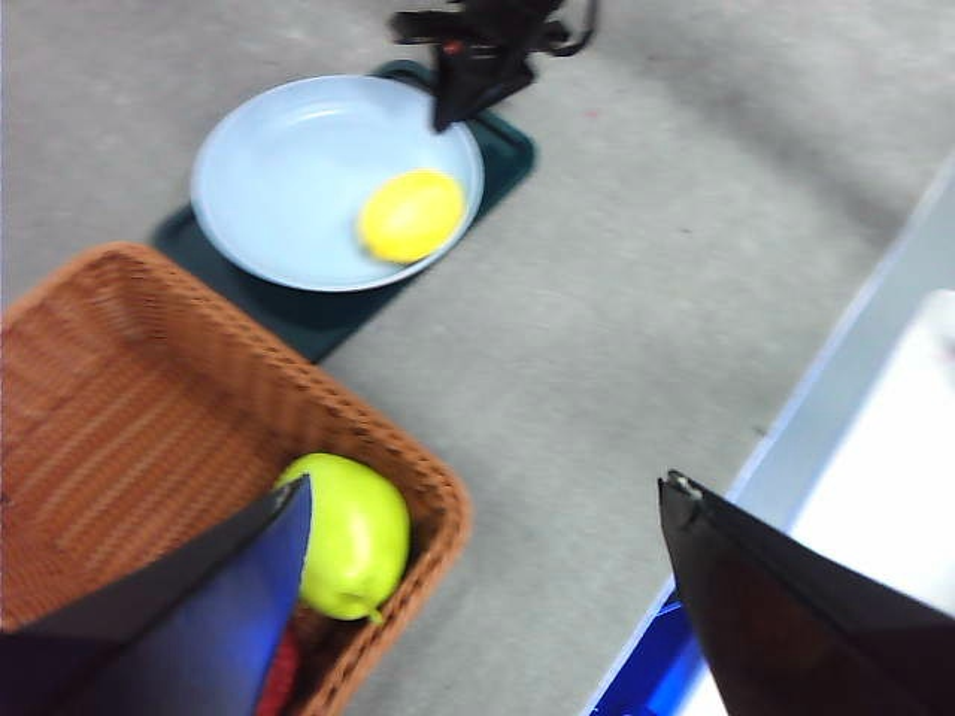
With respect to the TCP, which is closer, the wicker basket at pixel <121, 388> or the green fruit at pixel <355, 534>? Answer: The green fruit.
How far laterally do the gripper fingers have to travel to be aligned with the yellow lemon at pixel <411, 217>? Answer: 5.4 cm left.
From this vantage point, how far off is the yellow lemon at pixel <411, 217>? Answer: 46.5 cm.
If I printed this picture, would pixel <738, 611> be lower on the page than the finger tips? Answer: Yes.
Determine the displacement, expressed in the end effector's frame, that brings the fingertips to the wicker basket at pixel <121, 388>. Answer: 23.6 cm left, 10.0 cm down, 29.7 cm forward.
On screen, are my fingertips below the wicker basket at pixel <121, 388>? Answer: Yes.
